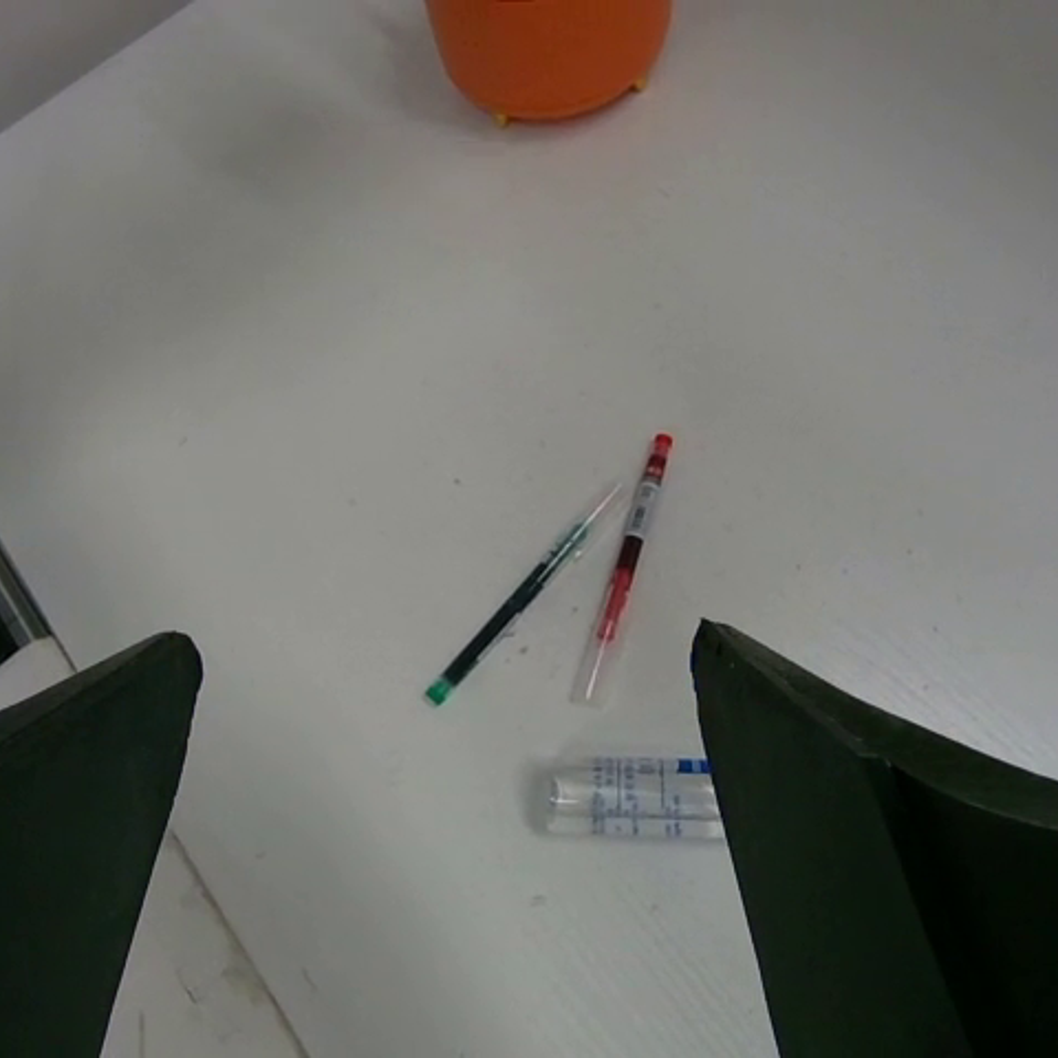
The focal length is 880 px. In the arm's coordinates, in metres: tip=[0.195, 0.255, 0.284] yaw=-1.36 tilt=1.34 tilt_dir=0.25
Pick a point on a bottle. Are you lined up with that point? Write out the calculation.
Bottle: pixel (598, 794)
Where the gripper would land, going straight down: (559, 838)
Offset right in the picture ≈ 0.018 m
Offset up in the picture ≈ 0.013 m
Picture right, in the arm's axes = (cos(yaw), sin(yaw)) = (cos(-1.36), sin(-1.36)) = (0.209, -0.978)
Picture up, in the arm's axes = (-sin(yaw), cos(yaw)) = (0.978, 0.209)
Move = offset right × picture right + offset up × picture up = 0.018 × (0.209, -0.978) + 0.013 × (0.978, 0.209) = (0.016, -0.015) m
Goal = tip + move = (0.195, 0.255) + (0.016, -0.015) = (0.211, 0.240) m
Distance to move = √(0.016² + (-0.015)²) = 0.022 m
Lined up (within 0.02 m)? 0.022 ≥ 0.02, so no
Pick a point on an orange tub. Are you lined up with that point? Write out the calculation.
Orange tub: pixel (530, 60)
Where the gripper would land, going straight down: (559, 838)
Offset right in the picture ≈ 0.009 m, ignoring height (the point only appears left of the landing spot because of the viewpoint)
Offset up in the picture ≈ 0.404 m
Picture right, in the arm's axes = (cos(yaw), sin(yaw)) = (cos(-1.36), sin(-1.36)) = (0.209, -0.978)
Picture up, in the arm's axes = (-sin(yaw), cos(yaw)) = (0.978, 0.209)
Move = offset right × picture right + offset up × picture up = 0.009 × (0.209, -0.978) + 0.404 × (0.978, 0.209) = (0.397, 0.076) m
Goal = tip + move = (0.195, 0.255) + (0.397, 0.076) = (0.592, 0.331) m
Distance to move = √(0.397² + 0.076²) = 0.404 m
Lined up (within 0.02 m)? 0.404 ≥ 0.02, so no
